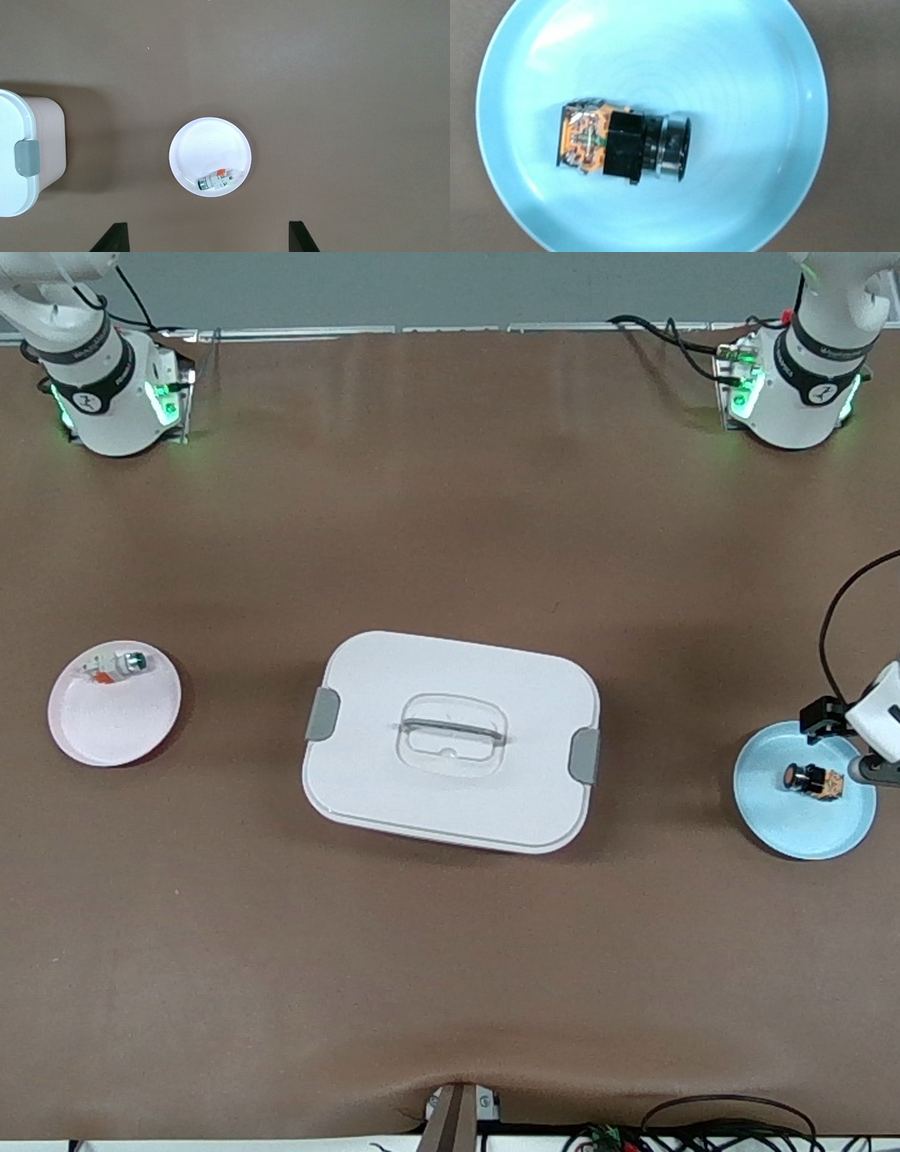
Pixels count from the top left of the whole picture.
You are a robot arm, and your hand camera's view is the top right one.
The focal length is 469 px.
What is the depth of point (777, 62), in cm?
25.2
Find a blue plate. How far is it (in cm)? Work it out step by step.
Location: (759, 16)
Edge pixels: (476, 110), (827, 110)
Apparent size = 827 - 476 = 351 px
Physical size ≈ 18.6 cm
Distance from the camera = focal length · physical size / apparent size = 469 · 18.6 / 351 = 24.9 cm
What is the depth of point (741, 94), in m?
0.258
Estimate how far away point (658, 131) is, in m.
0.240
